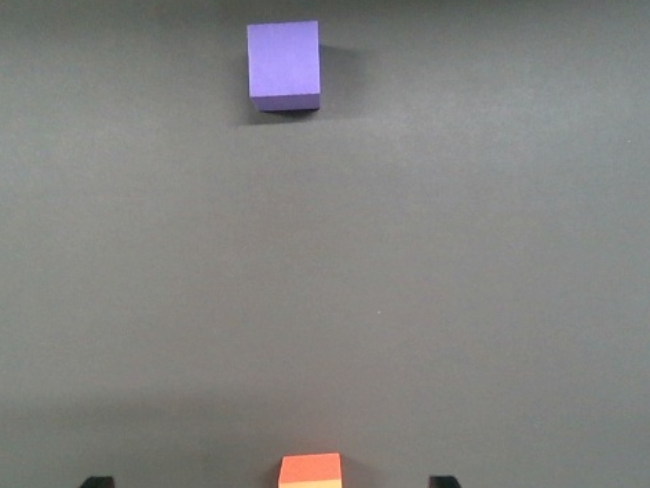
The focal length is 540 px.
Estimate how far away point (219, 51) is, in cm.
51.4
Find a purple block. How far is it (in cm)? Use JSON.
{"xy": [282, 50], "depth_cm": 45.6}
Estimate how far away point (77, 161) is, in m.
0.537
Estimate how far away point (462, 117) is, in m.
0.509
